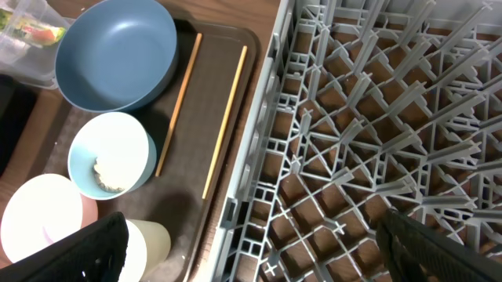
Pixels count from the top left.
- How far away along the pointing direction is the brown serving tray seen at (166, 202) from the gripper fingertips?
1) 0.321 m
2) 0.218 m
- 2
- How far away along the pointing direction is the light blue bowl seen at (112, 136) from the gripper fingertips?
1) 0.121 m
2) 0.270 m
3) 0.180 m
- 2
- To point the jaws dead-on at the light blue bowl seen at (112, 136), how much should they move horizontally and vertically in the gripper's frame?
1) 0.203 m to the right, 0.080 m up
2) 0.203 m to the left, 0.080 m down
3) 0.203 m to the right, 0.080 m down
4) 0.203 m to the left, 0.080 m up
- 2
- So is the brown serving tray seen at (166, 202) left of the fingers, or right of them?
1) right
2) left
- 2
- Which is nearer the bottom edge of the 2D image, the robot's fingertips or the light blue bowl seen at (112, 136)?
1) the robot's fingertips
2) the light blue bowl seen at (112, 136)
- 1
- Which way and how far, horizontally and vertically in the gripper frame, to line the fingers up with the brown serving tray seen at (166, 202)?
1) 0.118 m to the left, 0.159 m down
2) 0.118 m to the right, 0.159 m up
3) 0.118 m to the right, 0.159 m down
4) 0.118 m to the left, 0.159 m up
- 1
